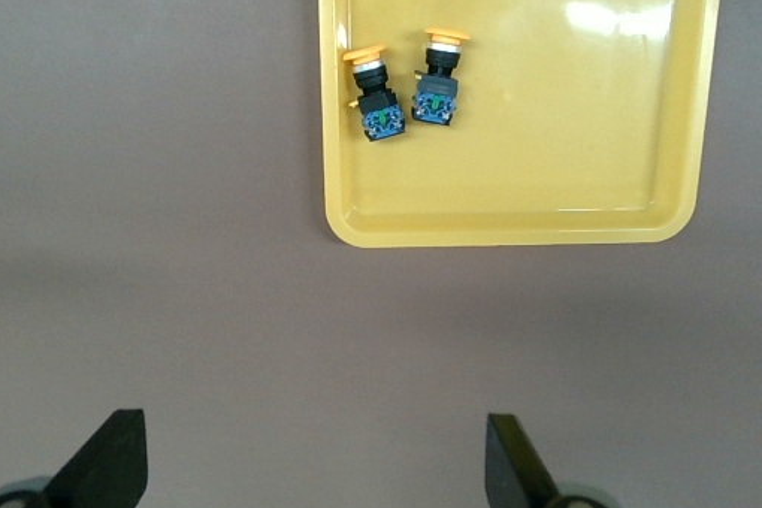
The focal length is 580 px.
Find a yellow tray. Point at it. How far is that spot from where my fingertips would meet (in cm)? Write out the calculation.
Where the fingertips would meet: pixel (321, 426), depth: about 16.4 cm
Yellow tray: pixel (580, 124), depth: about 52.8 cm
Forward = object depth - fingertip depth = 52.8 - 16.4 = 36.4 cm
Right of the fingertips: about 21.3 cm
Down from the fingertips: about -14.3 cm
Straight-line distance = sqrt(forward^2 + right^2 + down^2) = sqrt(36.4^2 + 21.3^2 + (-14.3)^2) = 44.5 cm
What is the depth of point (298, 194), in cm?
54.1
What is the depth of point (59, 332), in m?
0.572
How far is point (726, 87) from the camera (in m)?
0.518
